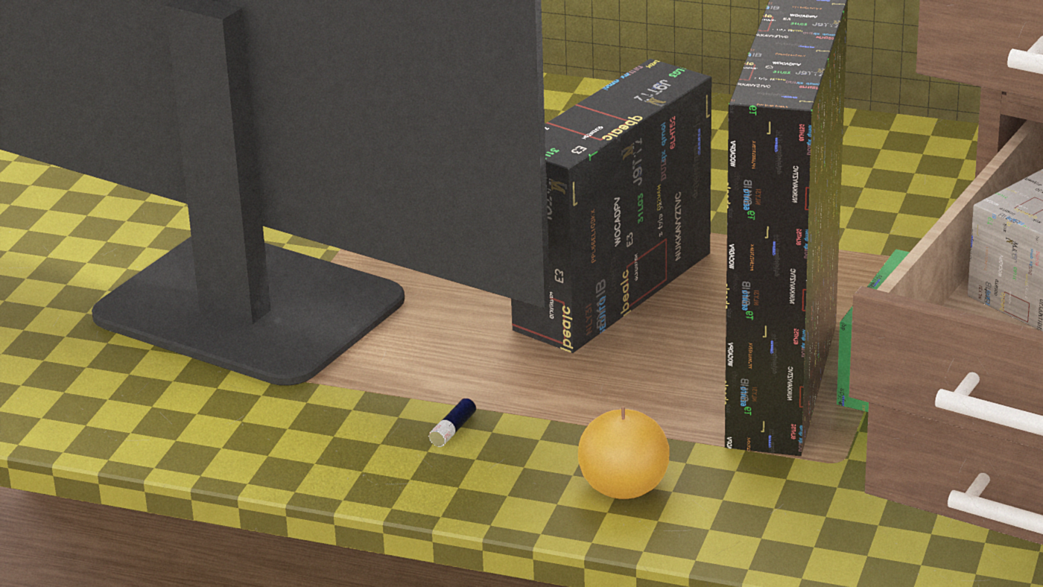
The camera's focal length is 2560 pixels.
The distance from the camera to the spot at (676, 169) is 208 centimeters.
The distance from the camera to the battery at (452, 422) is 193 centimeters.
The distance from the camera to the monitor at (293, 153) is 200 centimeters.
